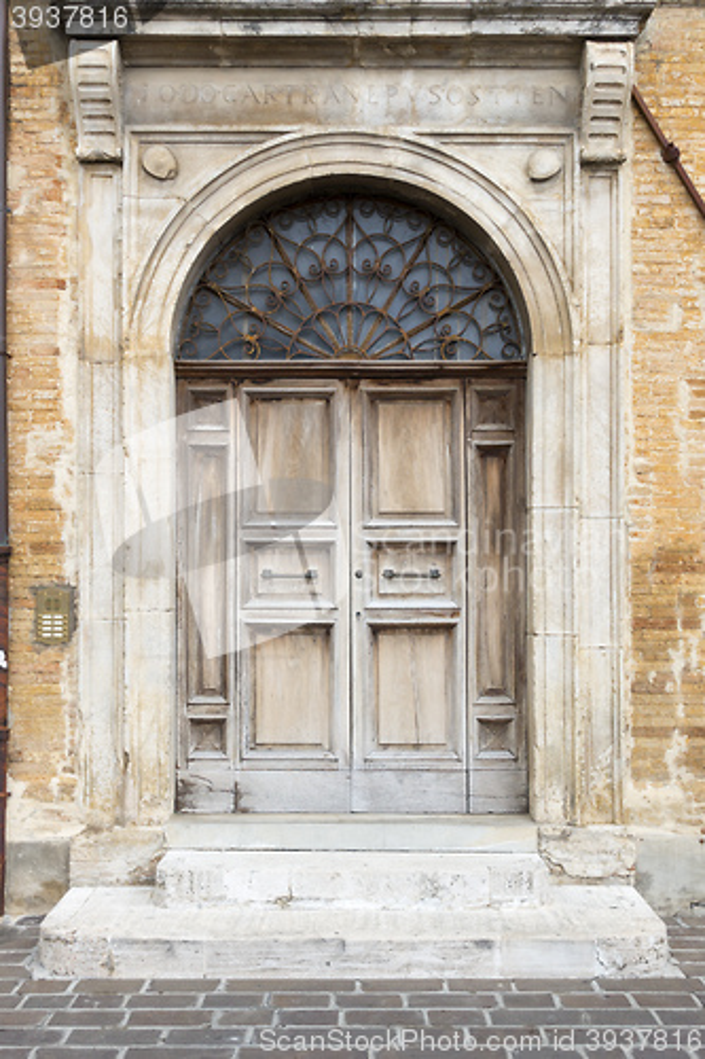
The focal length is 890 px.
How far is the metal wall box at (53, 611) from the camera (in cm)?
495.3
